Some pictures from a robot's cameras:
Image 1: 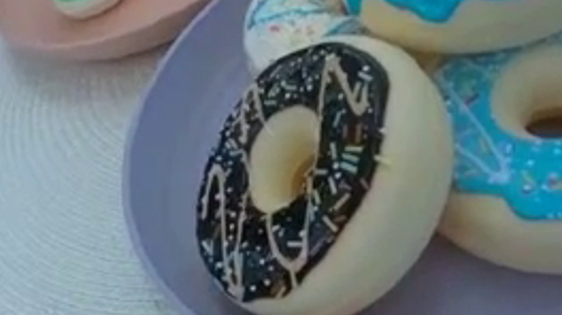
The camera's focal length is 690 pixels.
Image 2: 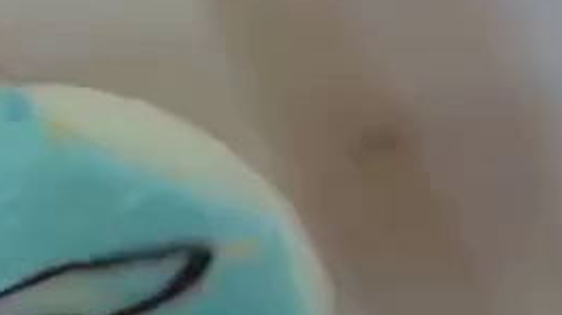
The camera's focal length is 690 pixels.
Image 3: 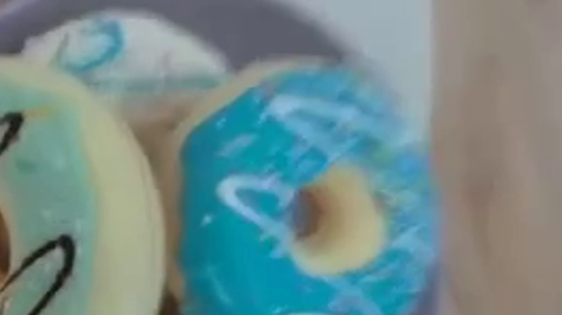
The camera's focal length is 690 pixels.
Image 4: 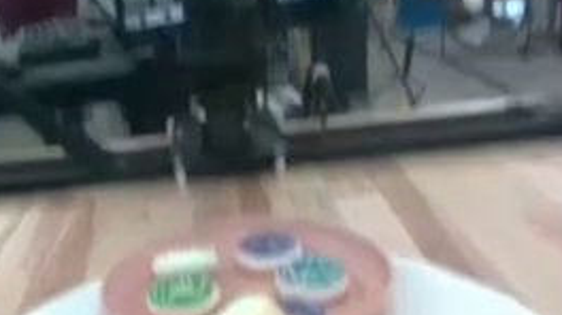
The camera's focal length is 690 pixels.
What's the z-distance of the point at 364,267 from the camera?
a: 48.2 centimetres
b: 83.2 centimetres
a
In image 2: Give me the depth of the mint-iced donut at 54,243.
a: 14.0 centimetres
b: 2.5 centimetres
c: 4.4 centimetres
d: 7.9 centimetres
d
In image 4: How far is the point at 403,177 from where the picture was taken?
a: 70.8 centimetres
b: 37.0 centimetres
a
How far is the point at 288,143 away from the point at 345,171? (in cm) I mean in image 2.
1.0 centimetres
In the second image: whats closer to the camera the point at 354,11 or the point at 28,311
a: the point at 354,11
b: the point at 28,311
b
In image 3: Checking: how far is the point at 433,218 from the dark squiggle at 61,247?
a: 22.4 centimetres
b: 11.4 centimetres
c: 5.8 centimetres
b
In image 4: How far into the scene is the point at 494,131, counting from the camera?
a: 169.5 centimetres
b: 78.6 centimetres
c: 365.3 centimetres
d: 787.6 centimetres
b
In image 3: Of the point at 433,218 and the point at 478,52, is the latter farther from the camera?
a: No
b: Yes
b
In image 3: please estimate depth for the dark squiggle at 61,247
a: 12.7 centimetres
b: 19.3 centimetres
a
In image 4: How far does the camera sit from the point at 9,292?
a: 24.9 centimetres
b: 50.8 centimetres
b
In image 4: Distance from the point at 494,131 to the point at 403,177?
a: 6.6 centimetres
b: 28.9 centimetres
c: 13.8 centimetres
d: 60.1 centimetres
c
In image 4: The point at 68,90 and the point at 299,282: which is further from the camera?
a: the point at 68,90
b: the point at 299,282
a
